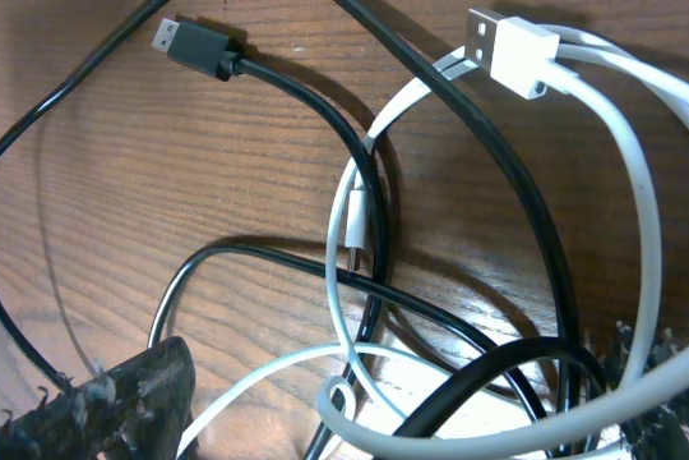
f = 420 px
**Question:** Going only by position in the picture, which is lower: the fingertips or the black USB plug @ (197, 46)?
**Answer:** The fingertips.

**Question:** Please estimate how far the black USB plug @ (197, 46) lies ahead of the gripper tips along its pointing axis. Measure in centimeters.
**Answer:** ~8.1 cm.

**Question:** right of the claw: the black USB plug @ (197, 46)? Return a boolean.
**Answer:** False

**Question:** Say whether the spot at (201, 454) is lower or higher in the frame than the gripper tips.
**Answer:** Lower.

